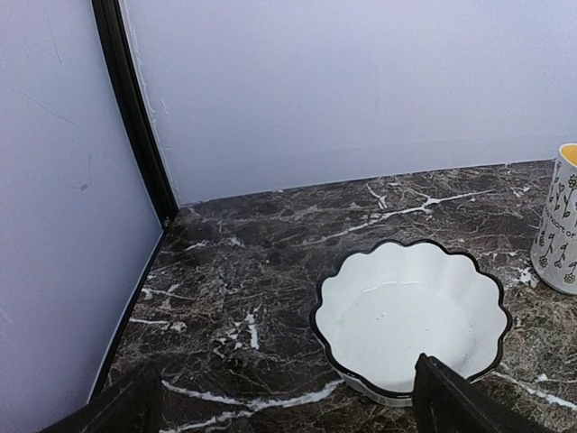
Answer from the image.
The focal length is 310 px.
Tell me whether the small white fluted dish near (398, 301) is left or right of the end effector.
Pretty sure it's right.
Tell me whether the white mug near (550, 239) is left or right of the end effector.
Pretty sure it's right.
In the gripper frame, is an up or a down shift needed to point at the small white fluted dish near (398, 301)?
Go down.
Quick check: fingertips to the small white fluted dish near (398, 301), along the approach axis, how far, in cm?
It's 12.5cm.
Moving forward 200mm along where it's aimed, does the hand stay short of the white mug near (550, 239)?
No
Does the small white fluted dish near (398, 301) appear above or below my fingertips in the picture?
In the picture, the small white fluted dish near (398, 301) is above the fingertips.
